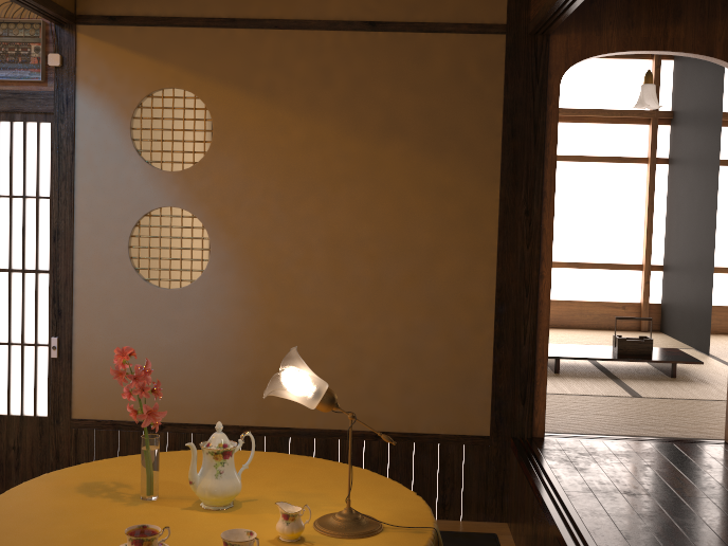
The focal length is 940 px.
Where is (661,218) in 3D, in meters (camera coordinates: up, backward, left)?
(0.76, -13.09, -4.12)

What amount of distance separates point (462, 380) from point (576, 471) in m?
0.78

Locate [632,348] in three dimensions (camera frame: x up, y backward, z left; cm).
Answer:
(-54, -677, -192)

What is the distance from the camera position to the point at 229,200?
470 centimetres

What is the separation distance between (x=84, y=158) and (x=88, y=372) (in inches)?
43.2

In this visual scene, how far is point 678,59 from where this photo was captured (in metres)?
8.58

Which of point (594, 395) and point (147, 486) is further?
point (594, 395)

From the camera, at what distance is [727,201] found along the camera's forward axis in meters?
13.1

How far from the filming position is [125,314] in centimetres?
476

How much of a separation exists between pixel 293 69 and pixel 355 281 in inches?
43.5

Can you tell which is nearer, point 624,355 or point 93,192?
point 93,192

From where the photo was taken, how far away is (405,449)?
15.7 ft

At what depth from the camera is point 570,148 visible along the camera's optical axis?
42.8 ft

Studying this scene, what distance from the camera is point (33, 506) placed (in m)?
2.72

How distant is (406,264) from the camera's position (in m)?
4.71

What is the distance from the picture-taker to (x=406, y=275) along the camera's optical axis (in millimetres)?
4710

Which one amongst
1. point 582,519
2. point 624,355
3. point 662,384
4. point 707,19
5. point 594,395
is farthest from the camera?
point 624,355

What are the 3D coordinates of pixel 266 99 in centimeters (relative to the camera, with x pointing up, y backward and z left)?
(86, -466, 49)

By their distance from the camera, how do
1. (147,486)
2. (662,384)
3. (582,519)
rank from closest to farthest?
(147,486) → (582,519) → (662,384)

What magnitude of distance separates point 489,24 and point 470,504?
7.86 ft

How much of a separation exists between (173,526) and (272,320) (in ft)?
7.19

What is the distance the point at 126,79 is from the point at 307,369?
118 inches

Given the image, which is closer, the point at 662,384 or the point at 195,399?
the point at 195,399
